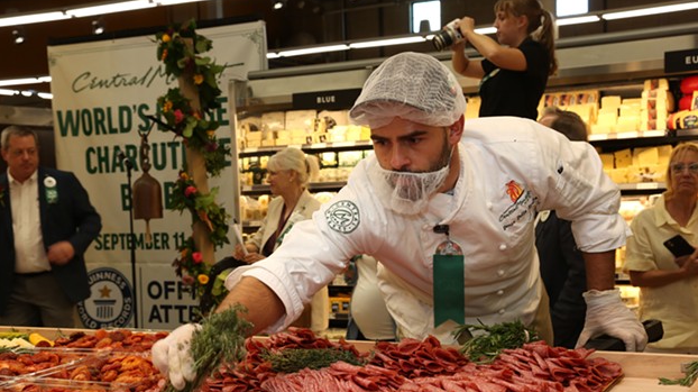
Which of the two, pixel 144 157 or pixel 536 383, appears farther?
pixel 144 157

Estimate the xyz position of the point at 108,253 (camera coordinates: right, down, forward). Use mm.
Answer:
(-2392, 569, 8158)

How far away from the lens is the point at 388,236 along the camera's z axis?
2.56m

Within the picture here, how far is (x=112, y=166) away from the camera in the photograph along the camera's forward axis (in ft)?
26.4

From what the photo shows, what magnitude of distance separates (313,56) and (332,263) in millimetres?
16371

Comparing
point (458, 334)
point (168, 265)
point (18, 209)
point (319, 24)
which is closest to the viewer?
point (458, 334)

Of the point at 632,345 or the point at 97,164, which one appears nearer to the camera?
the point at 632,345

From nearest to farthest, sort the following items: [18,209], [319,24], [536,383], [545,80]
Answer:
[536,383], [545,80], [18,209], [319,24]

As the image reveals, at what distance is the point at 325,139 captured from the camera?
273 inches

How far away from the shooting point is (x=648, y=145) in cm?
592

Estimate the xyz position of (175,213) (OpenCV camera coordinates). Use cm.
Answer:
(-165, 17, 783)

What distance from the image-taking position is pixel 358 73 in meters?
6.52

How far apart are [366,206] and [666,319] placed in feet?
8.74

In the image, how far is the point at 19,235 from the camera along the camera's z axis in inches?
226

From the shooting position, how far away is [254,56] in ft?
24.3

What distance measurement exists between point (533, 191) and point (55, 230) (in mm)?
4131

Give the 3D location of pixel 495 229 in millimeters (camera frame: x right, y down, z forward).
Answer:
(459, 106, 2571)

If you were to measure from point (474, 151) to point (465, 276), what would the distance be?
0.41m

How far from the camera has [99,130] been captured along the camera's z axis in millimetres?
8114

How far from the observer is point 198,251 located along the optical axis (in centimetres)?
564

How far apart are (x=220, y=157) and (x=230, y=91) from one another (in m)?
1.54

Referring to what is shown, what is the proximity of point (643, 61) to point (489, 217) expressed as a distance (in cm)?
340

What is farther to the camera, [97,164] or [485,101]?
[97,164]
